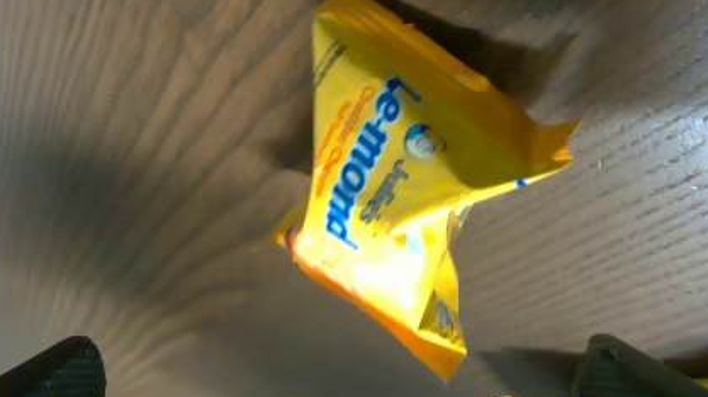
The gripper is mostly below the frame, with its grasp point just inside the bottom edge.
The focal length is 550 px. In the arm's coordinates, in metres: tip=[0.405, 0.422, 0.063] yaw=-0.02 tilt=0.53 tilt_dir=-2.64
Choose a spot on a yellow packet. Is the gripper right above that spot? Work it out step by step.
Yellow packet: at (430, 145)
Where the gripper would land: (397, 265)
Offset right in the image: about 0.001 m
Offset up in the image: about 0.023 m
Image right, in the arm's axes = (cos(yaw), sin(yaw)) = (cos(-0.02), sin(-0.02)) = (1.000, -0.020)
Image up, in the arm's axes = (-sin(yaw), cos(yaw)) = (0.020, 1.000)
Move = offset right * image right + offset up * image up = 0.001 * (1.000, -0.020) + 0.023 * (0.020, 1.000) = (0.001, 0.023) m
New position = tip + move = (0.405, 0.422) + (0.001, 0.023) = (0.406, 0.445) m
Distance to move = sqrt(0.001^2 + 0.023^2) = 0.023 m
Lined up (within 0.02 m)? 0.023 >= 0.02, so no
